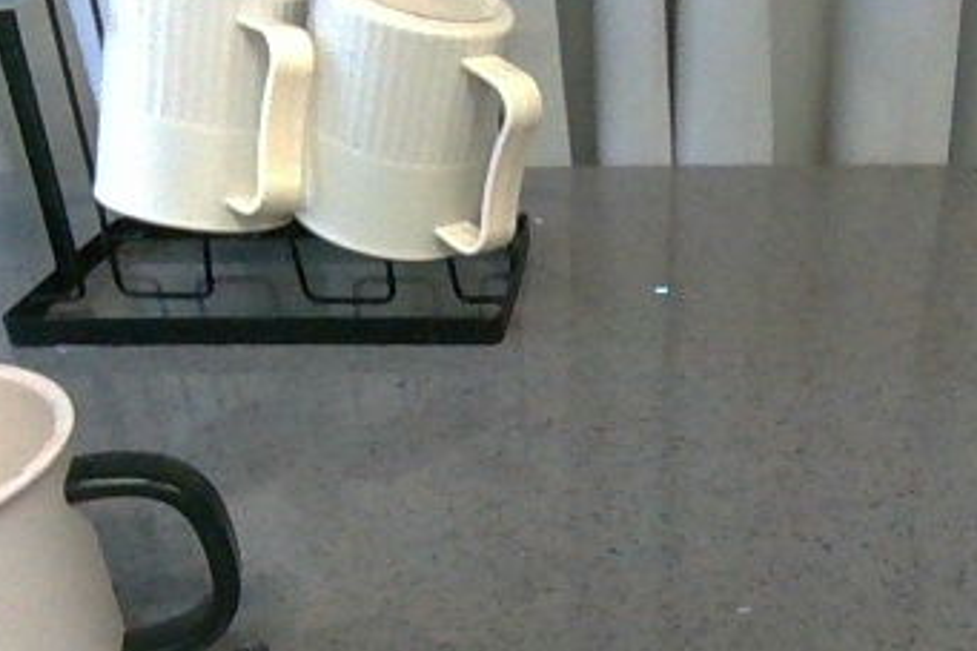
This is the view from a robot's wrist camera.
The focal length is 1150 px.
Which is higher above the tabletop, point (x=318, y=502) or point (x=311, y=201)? point (x=311, y=201)
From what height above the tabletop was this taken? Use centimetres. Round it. 23
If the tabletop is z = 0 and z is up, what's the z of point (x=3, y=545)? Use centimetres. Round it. 8
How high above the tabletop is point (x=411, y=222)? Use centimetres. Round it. 7
